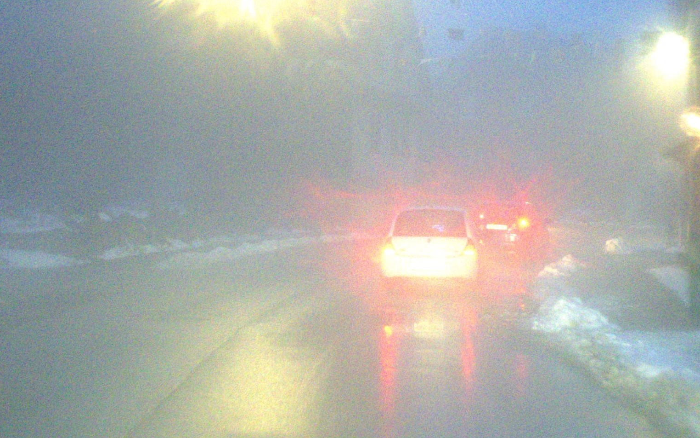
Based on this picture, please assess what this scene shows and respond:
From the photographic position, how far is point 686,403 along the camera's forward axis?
1129 centimetres

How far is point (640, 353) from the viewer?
1471 cm

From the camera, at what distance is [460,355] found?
24.3 metres

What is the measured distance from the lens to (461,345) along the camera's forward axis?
24.3 m

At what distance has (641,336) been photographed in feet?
54.3

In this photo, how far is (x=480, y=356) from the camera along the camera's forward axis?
2425 cm

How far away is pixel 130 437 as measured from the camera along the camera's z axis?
9716mm

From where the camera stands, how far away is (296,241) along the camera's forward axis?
2.18 metres
